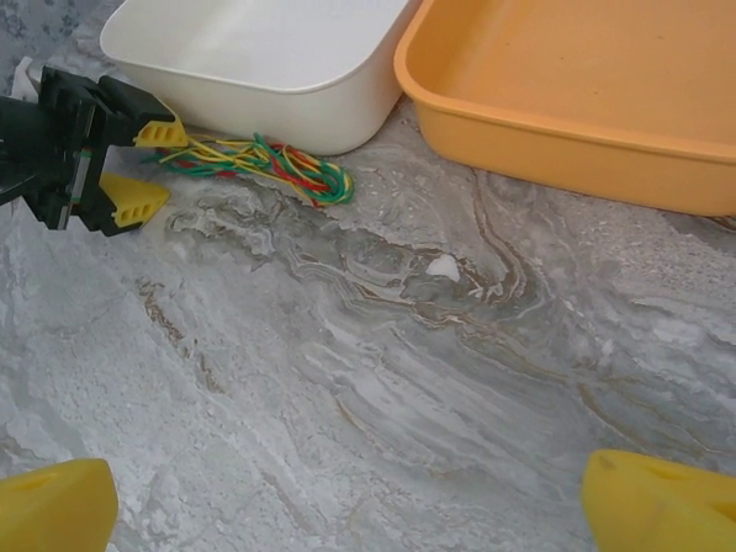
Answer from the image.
(1) Suppose a robot must pull the orange tray at x=594, y=97, not push it, so it ends up further off-centre in the image. Which side of the orange tray at x=594, y=97 should the gripper hold, left or right?
Solution: right
(2) With x increasing rightward, is the step dx from the orange tray at x=594, y=97 to the image centre positive?
Solution: no
